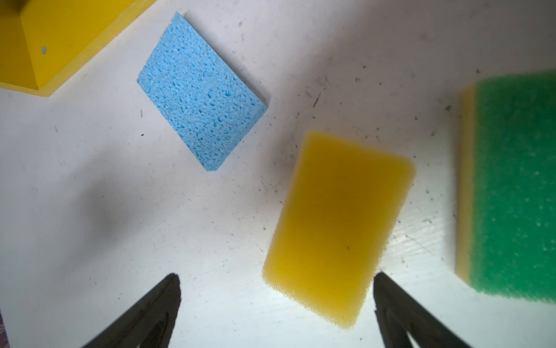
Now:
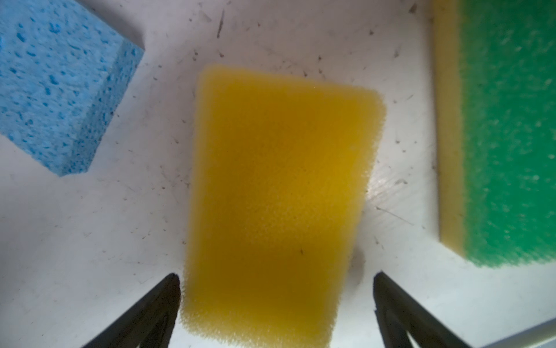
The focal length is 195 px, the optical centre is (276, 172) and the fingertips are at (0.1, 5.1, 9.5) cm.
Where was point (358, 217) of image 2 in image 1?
[388, 236]
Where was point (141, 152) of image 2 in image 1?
[251, 165]
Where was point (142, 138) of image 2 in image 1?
[253, 157]
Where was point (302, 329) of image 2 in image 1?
[338, 302]
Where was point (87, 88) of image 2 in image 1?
[236, 126]
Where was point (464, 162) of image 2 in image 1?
[472, 215]
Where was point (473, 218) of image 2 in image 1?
[476, 255]
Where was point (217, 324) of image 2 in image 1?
[283, 284]
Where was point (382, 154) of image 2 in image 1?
[414, 198]
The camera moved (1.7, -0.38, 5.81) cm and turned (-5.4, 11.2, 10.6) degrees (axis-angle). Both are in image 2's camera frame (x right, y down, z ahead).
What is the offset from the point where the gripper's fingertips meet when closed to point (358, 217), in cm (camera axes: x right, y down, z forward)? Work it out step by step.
Same point in image 1: (388, 236)
Lens distortion: small, but non-square pixels can throw off triangulation
Depth ≈ 10.2 cm
Right of the camera ≈ 4.3 cm
Down from the camera ≈ 2.2 cm
Offset = (right, down, depth) - fingertips = (4.3, 2.2, 10.2) - (0.1, 5.1, 9.5) = (4.2, -2.9, 0.7) cm
Would closing now pinch that exact spot? no
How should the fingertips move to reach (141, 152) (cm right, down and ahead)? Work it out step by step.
Same point in image 1: (251, 165)
Lens distortion: small
Corrected for the turn = (251, 165) rotated by (5.4, -11.2, -10.6) degrees = (208, 154)
Disparity in x = 208 - 141 = 67 px
Pixels from centre = 208 - 276 = -68 px
Depth = (focal length * move right - pixels from centre * move ahead) / disparity = (195 * 1.7 - (-68) * 5.81) / 67 = (331.5 - (-395.08)) / 67 = 726.58 / 67 = 10.8 cm
Right of the camera = (x - centre x) * depth / focal length = (141 - 276) * 10.8 / 195 = -7.5 cm
Down from the camera = (y - centre y) * depth / focal length = (152 - 172) * 10.8 / 195 = -1.1 cm
Offset = (right, down, depth) - fingertips = (-7.5, -1.1, 10.8) - (0.1, 5.1, 9.5) = (-7.6, -6.2, 1.3) cm
Would closing now pinch that exact spot? no
